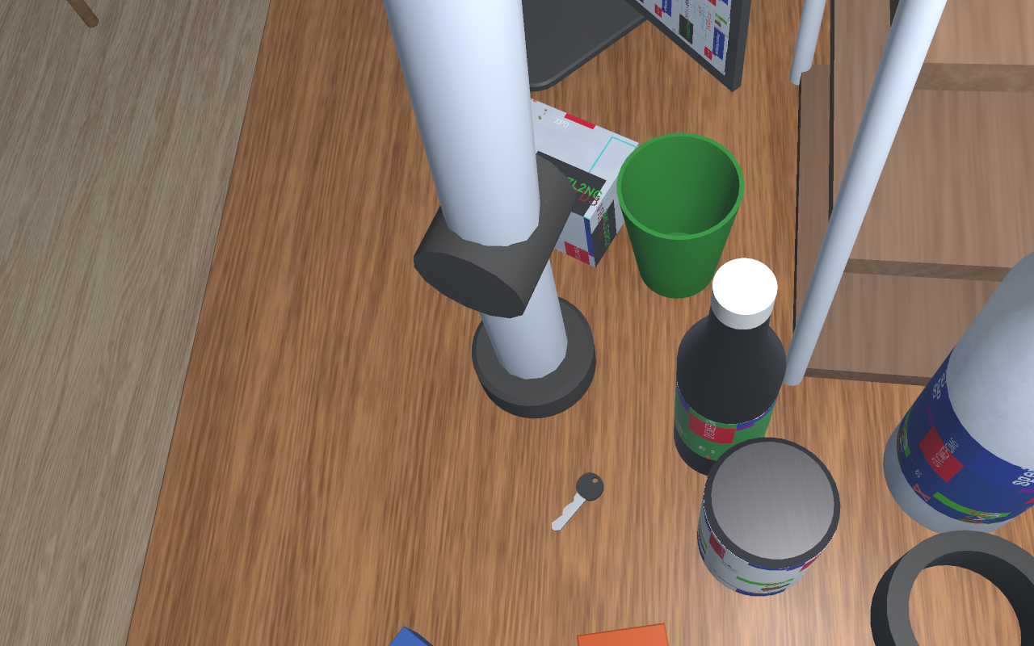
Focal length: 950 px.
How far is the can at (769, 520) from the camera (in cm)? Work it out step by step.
Physical size ≈ 7.2 cm
Edge pixels: (709, 472), (816, 557)
Size in the image = √((816 - 709)² + (557 - 472)²) = 137 px
Distance from the camera = focal length · physical size / size in the image = 950 · 7.2 / 137 = 49.9 cm
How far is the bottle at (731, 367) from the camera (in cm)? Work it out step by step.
Physical size ≈ 5.8 cm
Edge pixels: (677, 364), (785, 370)
Size in the image = √((785 - 677)² + (370 - 364)²) = 108 px
Distance from the camera = focal length · physical size / size in the image = 950 · 5.8 / 108 = 51.0 cm
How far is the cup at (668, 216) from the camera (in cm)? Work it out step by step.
Physical size ≈ 11.5 cm
Edge pixels: (644, 282), (699, 135)
Size in the image = √((699 - 644)² + (282 - 135)²) = 157 px
Distance from the camera = focal length · physical size / size in the image = 950 · 11.5 / 157 = 69.6 cm
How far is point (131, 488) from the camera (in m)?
1.59
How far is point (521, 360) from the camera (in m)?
0.62
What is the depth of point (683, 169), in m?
0.66
